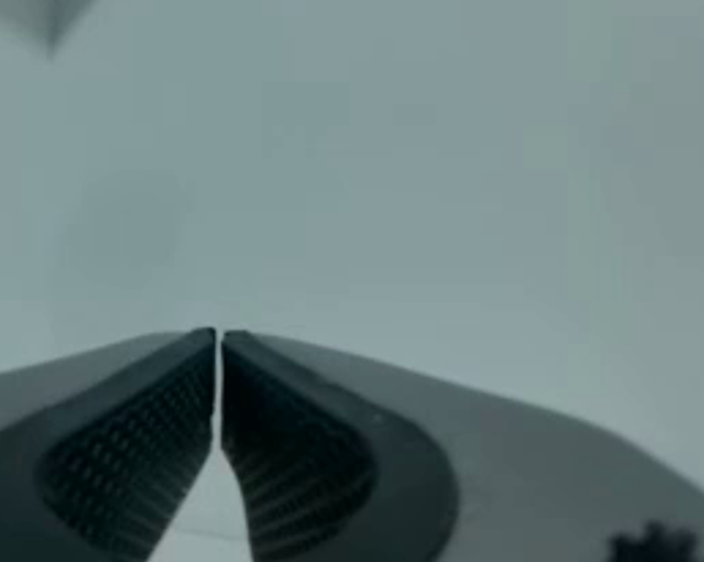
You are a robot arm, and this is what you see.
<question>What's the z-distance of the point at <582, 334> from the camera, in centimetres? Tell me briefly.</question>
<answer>The depth is 44.8 centimetres.</answer>
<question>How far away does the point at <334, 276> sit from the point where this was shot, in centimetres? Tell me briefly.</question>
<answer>Estimated at 48.9 centimetres.</answer>
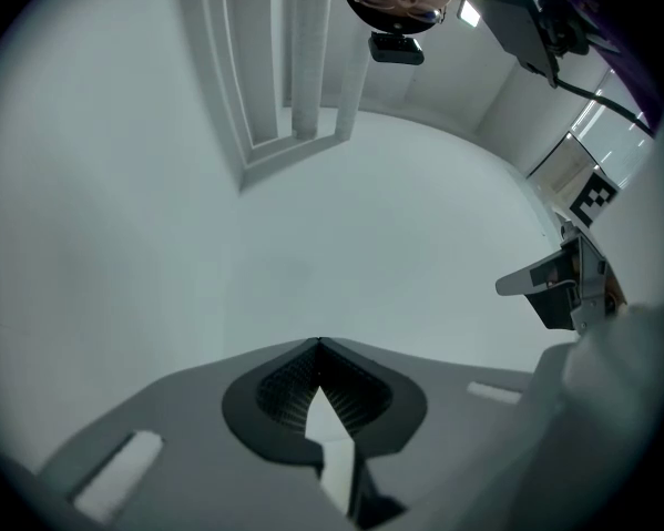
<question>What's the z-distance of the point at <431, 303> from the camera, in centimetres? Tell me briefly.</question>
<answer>The depth is 48.6 centimetres.</answer>
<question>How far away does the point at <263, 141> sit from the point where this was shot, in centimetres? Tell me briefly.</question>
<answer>Estimated at 69.7 centimetres.</answer>
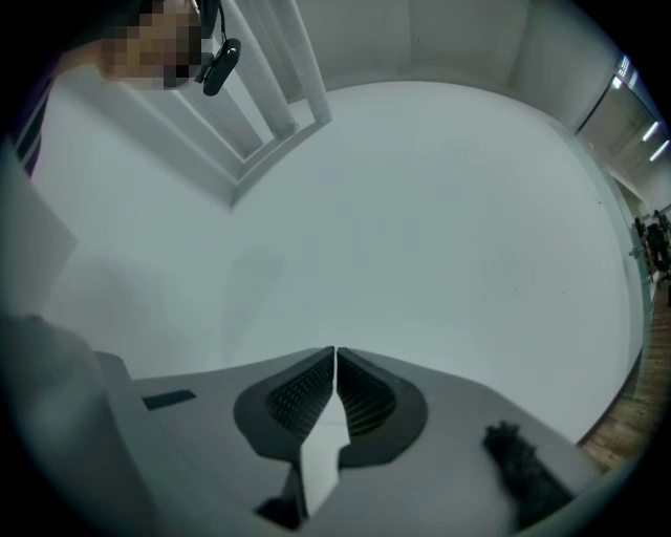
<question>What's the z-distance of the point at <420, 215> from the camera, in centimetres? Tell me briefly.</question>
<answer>The depth is 40.6 centimetres.</answer>
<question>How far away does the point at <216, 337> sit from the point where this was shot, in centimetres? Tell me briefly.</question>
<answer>Estimated at 49.0 centimetres.</answer>
